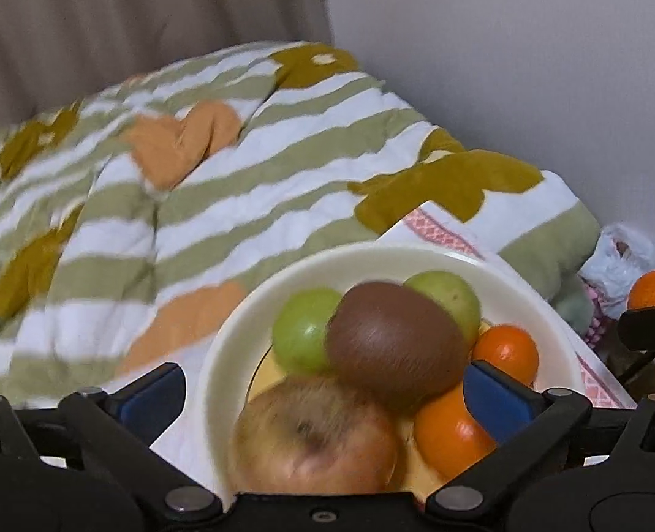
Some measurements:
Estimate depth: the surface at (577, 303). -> 56.1 centimeters
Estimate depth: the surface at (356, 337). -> 18.7 centimeters
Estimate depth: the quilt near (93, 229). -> 57.4 centimeters
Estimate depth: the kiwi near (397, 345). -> 18.4 centimeters
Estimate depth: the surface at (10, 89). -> 96.4 centimeters
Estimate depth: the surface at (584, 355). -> 23.9 centimeters
